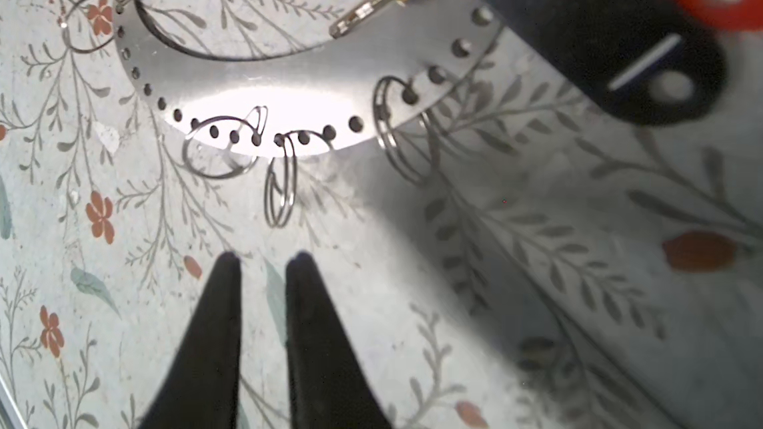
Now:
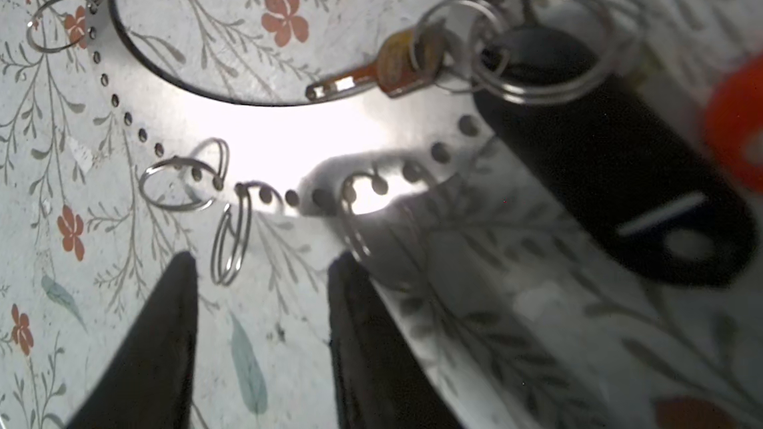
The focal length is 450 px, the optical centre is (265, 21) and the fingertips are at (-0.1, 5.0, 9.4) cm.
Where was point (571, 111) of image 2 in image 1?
out of view
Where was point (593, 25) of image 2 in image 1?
out of view
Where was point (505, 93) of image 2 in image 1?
out of view
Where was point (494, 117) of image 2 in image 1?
[497, 1]
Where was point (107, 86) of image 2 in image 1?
[127, 62]
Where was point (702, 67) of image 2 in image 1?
out of view
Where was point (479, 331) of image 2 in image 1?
[499, 217]
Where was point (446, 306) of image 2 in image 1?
[467, 200]
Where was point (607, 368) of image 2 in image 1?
[618, 223]
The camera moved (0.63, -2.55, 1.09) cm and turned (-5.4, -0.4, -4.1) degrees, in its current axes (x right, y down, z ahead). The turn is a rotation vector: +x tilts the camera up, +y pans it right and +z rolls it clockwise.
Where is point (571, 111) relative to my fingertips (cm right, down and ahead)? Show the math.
Match in image 1: out of view, so can't triangulate
Depth: about 7.8 cm
Right of the camera = (x - centre x) * depth / focal length = (571 - 265) * 7.8 / 450 = 5.3 cm
Down from the camera = (y - centre y) * depth / focal length = (111 - 21) * 7.8 / 450 = 1.6 cm
Offset = (right, down, depth) - fingertips = (5.3, 1.6, 7.8) - (-0.1, 5.0, 9.4) = (5.4, -3.4, -1.6) cm
Would the fingertips close on that exact spot? no
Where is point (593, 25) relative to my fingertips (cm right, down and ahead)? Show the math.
Match in image 1: out of view, so can't triangulate
Depth: about 8.2 cm
Right of the camera = (x - centre x) * depth / focal length = (593 - 265) * 8.2 / 450 = 6.0 cm
Down from the camera = (y - centre y) * depth / focal length = (25 - 21) * 8.2 / 450 = 0.1 cm
Offset = (right, down, depth) - fingertips = (6.0, 0.1, 8.2) - (-0.1, 5.0, 9.4) = (6.1, -4.9, -1.2) cm
Would the fingertips close on that exact spot? no
